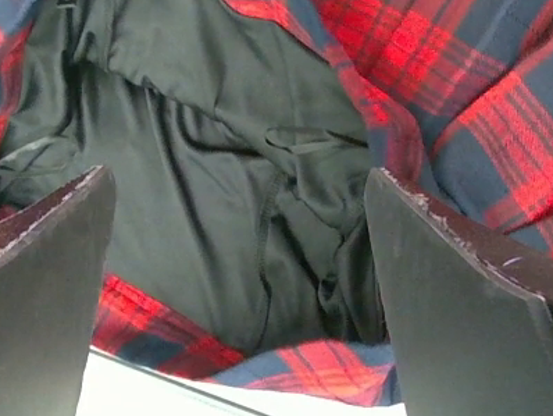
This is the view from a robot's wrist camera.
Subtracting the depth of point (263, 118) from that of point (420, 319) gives -0.192 m.
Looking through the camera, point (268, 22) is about 0.279 m away.
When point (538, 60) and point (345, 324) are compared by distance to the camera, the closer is point (538, 60).
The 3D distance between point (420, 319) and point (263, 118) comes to 0.210 m.
